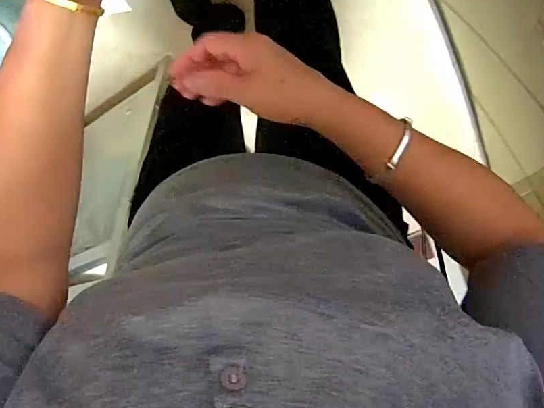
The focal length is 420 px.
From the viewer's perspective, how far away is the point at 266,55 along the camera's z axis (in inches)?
12.35

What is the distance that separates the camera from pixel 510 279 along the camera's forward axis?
300 mm

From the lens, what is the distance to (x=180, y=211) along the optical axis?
36.2 cm

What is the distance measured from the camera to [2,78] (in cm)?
22.3

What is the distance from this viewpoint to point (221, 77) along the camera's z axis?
1.060ft

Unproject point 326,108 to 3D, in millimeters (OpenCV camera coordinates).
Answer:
(42, -72, 312)

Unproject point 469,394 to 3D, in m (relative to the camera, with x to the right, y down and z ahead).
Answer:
(0.088, 0.088, 0.158)

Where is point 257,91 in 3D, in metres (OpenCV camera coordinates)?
(-0.011, -0.087, 0.313)

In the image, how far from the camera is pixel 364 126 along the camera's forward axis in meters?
0.31

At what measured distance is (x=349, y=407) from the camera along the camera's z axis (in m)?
0.17

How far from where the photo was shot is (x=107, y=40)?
4.173 feet

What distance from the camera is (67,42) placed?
9.27 inches
